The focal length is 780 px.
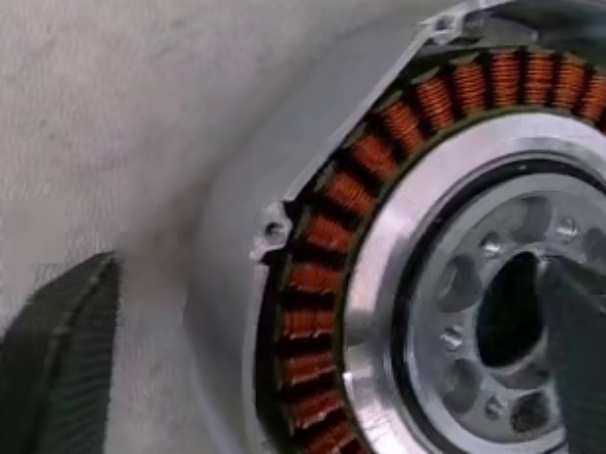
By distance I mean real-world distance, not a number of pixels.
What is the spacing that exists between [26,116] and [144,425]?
49 millimetres

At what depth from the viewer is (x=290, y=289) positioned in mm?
106

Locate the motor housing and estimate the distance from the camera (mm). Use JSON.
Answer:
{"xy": [451, 348], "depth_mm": 117}

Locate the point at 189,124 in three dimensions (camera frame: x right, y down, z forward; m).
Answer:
(-0.017, -0.015, 0.112)

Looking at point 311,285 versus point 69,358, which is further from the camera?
point 311,285

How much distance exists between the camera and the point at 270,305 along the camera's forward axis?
105 millimetres

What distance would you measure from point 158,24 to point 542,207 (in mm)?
61

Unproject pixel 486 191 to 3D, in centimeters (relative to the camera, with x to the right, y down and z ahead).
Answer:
(2.5, -0.5, 10.8)

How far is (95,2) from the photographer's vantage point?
0.10m

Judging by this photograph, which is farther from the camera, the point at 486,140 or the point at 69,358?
the point at 486,140

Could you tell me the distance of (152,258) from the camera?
0.367 ft

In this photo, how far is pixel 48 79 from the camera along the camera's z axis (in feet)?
0.33

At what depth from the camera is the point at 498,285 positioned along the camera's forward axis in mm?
115

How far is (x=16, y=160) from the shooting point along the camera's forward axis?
0.10m

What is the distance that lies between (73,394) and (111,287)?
0.02 metres

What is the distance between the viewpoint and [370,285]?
0.11 meters

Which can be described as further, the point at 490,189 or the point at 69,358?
the point at 490,189
